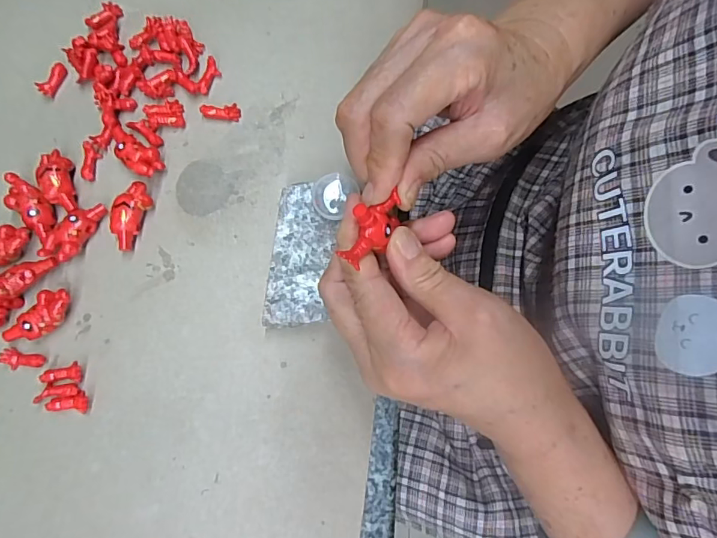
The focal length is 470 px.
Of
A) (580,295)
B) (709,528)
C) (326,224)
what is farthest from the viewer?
(326,224)

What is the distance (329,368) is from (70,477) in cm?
15.1

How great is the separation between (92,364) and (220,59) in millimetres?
202

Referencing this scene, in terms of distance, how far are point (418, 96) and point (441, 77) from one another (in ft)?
0.038

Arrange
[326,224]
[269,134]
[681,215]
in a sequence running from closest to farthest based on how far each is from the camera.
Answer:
1. [681,215]
2. [326,224]
3. [269,134]

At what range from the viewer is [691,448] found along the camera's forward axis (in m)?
0.175

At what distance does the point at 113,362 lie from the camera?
0.877 feet

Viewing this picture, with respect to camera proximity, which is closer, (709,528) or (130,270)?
(709,528)

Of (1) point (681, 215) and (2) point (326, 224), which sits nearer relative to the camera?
(1) point (681, 215)

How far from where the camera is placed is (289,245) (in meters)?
0.265

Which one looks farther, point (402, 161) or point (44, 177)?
point (44, 177)

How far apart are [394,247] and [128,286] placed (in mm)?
164

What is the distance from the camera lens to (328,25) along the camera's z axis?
31.4 cm

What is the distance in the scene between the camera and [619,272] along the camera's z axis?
0.693 feet

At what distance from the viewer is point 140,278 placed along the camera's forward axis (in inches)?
10.86

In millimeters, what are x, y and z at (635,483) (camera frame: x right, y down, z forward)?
(121, 93, 204)

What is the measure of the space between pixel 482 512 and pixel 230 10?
1.240 feet

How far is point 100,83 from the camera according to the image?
288 mm

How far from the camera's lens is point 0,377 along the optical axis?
26.4 cm

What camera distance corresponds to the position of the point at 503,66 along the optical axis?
0.647 feet

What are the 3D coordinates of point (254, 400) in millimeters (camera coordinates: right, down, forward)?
(-58, 74, 265)

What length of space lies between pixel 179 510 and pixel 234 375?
0.074 meters

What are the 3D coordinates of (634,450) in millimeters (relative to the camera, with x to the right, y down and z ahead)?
(118, 78, 201)
